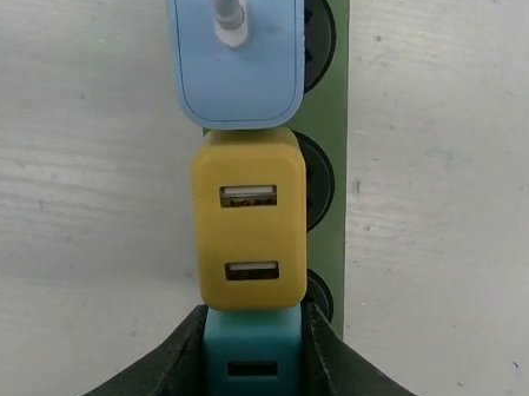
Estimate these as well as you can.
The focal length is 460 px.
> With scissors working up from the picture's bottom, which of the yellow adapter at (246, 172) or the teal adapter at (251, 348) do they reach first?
The teal adapter
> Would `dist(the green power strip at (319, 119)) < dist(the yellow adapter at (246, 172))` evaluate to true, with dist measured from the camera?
No
